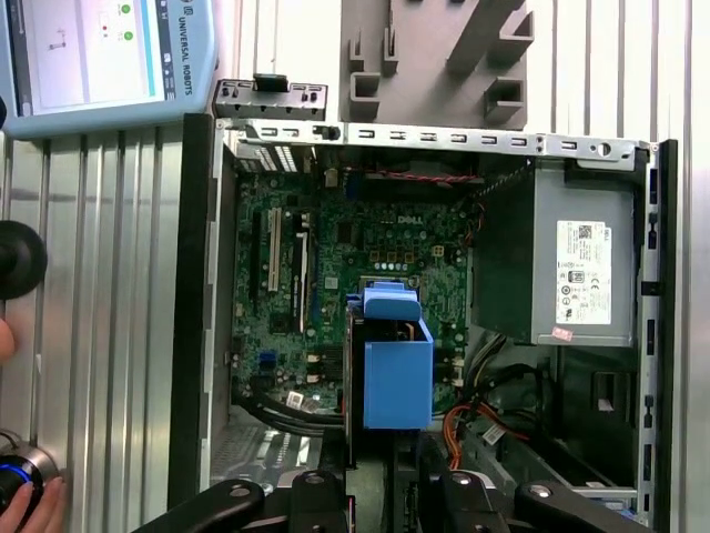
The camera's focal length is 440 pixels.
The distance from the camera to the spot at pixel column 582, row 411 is 425 millimetres.
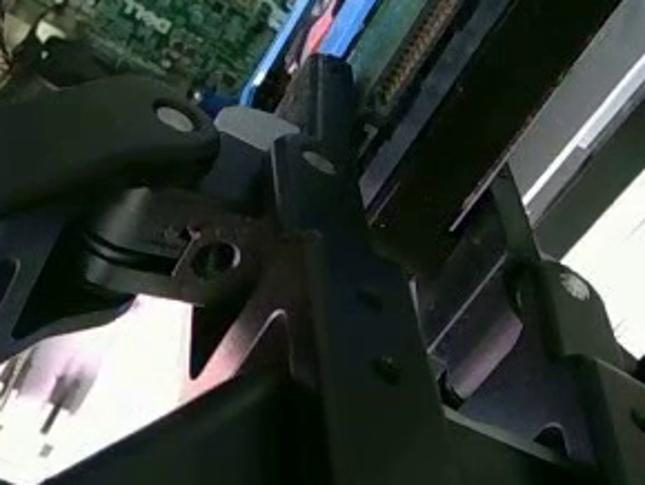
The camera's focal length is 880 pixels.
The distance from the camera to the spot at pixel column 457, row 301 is 137 millimetres.
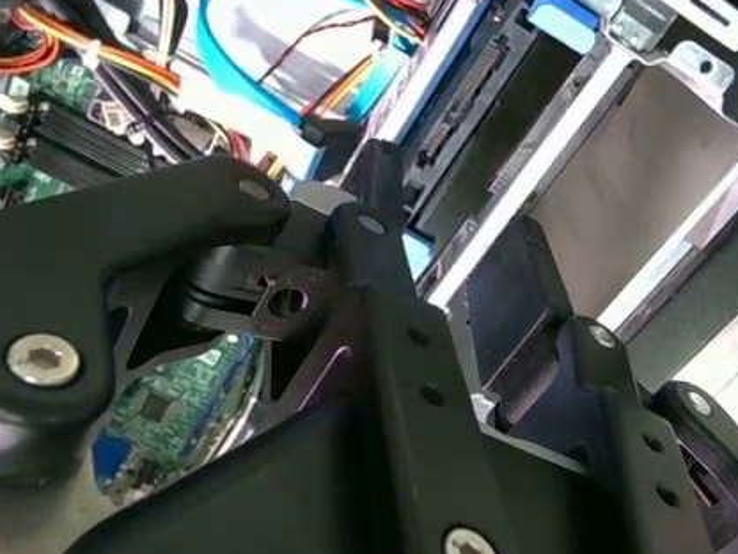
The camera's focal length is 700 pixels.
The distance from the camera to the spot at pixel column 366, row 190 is 132 millimetres.
